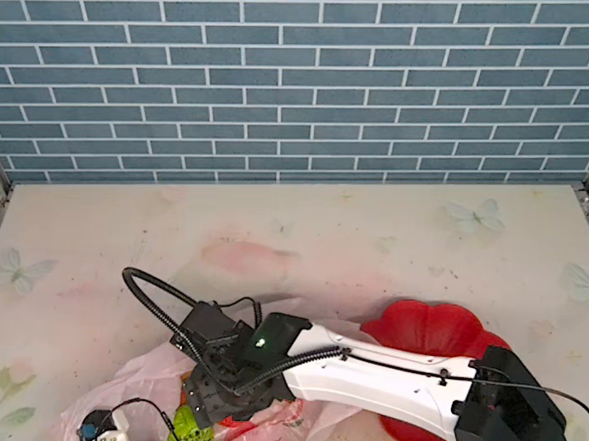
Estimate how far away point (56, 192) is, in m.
1.232
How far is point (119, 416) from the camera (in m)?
0.764
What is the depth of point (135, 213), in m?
1.194
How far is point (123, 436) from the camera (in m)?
0.744
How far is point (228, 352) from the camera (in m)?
0.677
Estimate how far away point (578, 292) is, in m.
1.087
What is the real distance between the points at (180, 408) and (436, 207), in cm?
64.5
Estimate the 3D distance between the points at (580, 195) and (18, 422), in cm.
110.5
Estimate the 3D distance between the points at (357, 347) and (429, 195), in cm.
69.4
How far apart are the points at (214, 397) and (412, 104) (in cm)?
64.3
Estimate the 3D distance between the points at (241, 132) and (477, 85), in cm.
43.1
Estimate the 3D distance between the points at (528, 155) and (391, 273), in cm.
38.3
